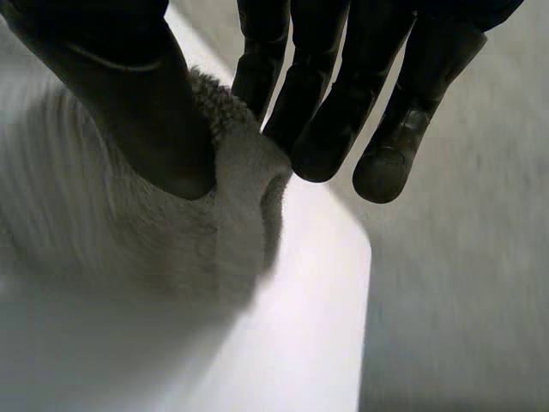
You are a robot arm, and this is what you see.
**Question:** The point at (444, 215) is how far from the camera?
[1] 57 cm
[2] 13 cm
[3] 27 cm
[4] 118 cm
**Answer:** 1

**Question:** Quick one: how much further out is the point at (505, 114) than the point at (178, 382)?
[1] 20 cm
[2] 30 cm
**Answer:** 2

**Question:** Tell me how far into the scene the point at (409, 336) sits, measured from the camera.
[1] 68 cm
[2] 38 cm
**Answer:** 1

**Question:** Tell me how far into the scene the point at (478, 169) sits, measured from the camera.
[1] 34 cm
[2] 22 cm
[3] 53 cm
[4] 82 cm
**Answer:** 3

**Question:** what depth is the point at (505, 319) at
[1] 60 cm
[2] 159 cm
[3] 258 cm
[4] 98 cm
**Answer:** 1

**Question:** Say the depth of the point at (310, 212).
[1] 26 cm
[2] 46 cm
[3] 15 cm
**Answer:** 2

